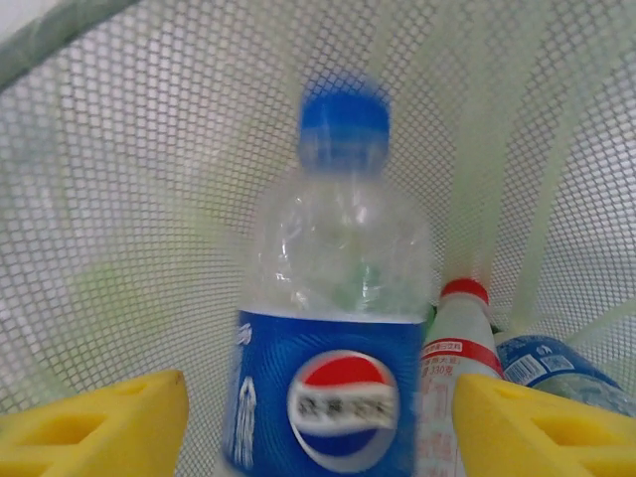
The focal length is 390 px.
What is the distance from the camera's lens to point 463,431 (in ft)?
0.283

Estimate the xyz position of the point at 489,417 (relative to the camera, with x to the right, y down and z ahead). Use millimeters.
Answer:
(33, 34, 75)

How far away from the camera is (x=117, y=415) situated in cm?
6.8

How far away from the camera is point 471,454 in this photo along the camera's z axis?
0.082 metres

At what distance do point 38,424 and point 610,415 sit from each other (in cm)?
10.0

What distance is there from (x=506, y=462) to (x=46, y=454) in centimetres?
7.5

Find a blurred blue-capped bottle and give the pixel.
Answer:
(337, 299)

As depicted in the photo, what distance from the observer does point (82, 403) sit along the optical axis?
7.2 cm

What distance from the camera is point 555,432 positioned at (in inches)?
2.76

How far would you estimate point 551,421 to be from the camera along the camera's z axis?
0.229 ft

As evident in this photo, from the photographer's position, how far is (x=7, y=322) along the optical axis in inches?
4.96

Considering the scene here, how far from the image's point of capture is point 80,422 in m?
0.070

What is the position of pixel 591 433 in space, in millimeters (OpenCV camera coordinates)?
(48, 34, 68)
